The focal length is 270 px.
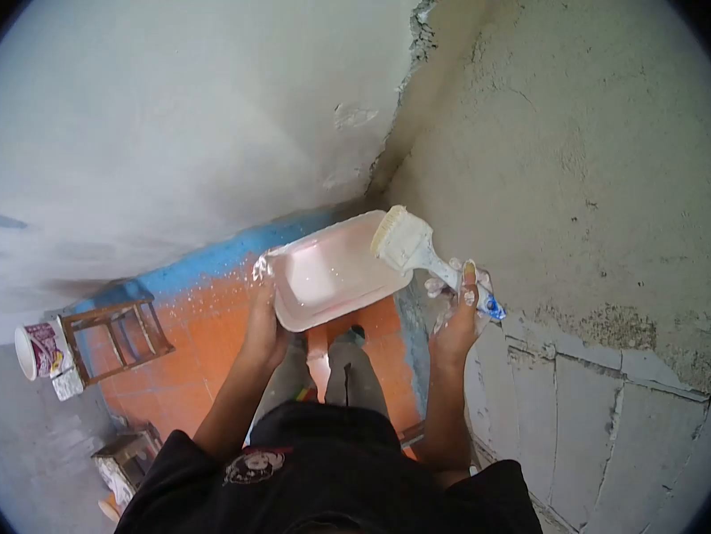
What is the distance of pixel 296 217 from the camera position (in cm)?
122.6

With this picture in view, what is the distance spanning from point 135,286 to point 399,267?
1.701 metres

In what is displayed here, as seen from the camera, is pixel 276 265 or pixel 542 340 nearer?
pixel 276 265

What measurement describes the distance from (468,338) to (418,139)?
2.158 feet

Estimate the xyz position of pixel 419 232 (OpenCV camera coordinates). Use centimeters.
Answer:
(7.2, -4.0, 30.2)

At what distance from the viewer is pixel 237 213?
3.094 feet

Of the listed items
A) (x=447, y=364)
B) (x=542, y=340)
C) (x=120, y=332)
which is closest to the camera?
(x=447, y=364)

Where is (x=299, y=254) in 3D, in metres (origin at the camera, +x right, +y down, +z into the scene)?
(-0.083, -0.020, 0.405)

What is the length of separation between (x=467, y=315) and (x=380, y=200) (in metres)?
1.058

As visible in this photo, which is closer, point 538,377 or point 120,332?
point 538,377

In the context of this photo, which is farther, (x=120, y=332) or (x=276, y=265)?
(x=120, y=332)

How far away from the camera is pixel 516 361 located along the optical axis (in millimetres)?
616

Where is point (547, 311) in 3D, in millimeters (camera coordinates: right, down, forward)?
(393, 86, 454)

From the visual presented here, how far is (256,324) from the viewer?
1.000 ft

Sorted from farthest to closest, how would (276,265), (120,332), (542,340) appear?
(120,332), (542,340), (276,265)

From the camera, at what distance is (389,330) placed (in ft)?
4.324

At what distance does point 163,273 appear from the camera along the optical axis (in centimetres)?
122.2

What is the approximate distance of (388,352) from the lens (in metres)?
1.309

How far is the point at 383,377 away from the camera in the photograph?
1.308m

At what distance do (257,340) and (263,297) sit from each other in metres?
0.054

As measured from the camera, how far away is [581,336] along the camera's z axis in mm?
363

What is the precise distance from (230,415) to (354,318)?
1024mm

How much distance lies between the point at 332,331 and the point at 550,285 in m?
1.047
